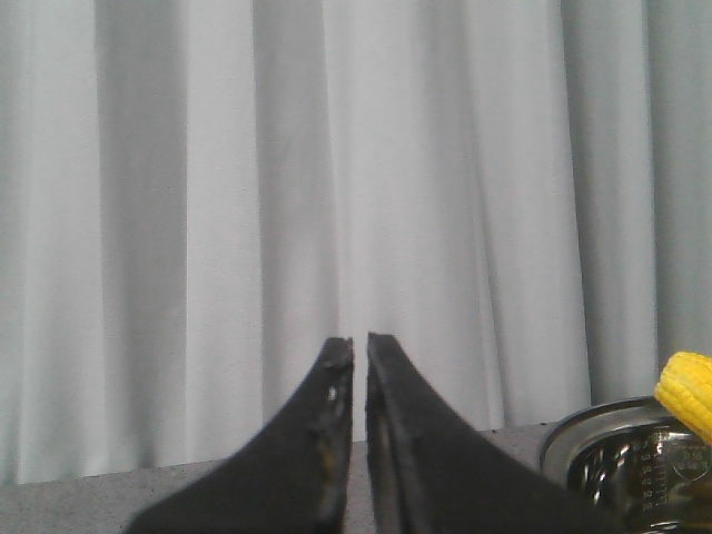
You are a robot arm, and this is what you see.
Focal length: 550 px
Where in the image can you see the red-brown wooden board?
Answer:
Can't see any red-brown wooden board.
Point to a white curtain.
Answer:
(335, 167)
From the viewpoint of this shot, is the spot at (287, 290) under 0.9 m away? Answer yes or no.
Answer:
Yes.
